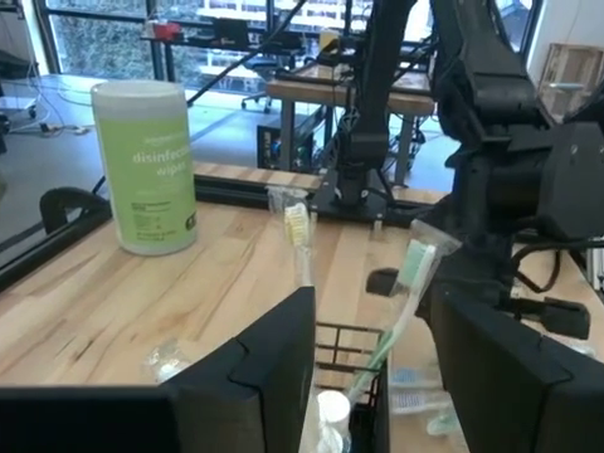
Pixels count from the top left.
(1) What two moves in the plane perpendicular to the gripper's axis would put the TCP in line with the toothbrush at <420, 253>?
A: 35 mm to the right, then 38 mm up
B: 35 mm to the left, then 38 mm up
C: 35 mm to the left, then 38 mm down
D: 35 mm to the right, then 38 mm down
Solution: D
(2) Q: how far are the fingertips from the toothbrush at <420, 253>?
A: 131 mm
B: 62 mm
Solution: A
